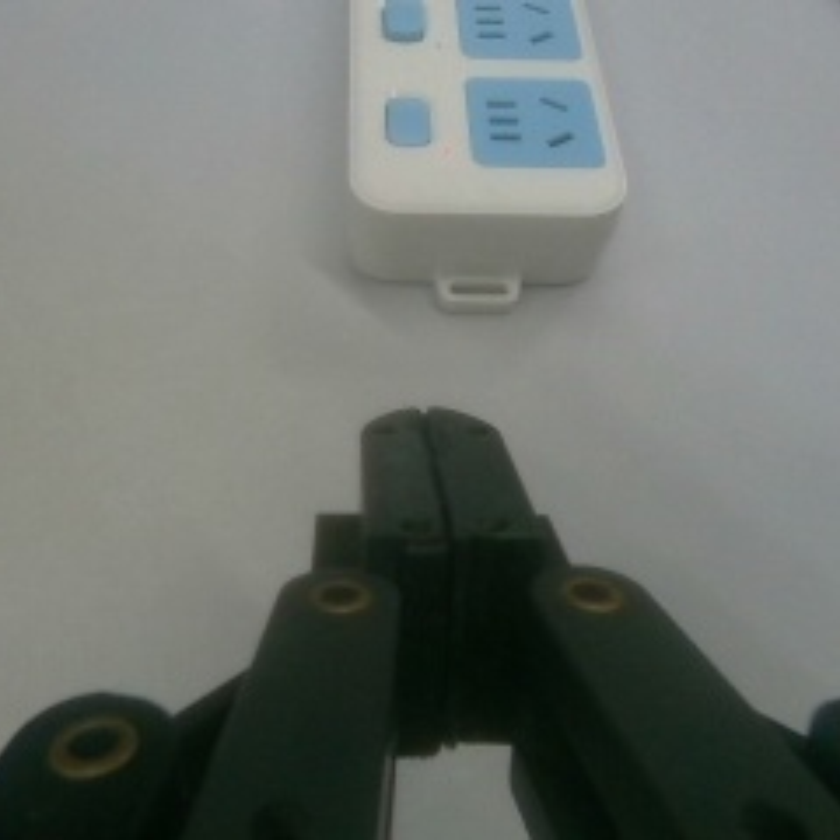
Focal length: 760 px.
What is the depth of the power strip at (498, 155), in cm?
19.4
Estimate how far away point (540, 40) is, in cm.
21.6
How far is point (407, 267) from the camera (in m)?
0.201
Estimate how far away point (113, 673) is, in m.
0.158
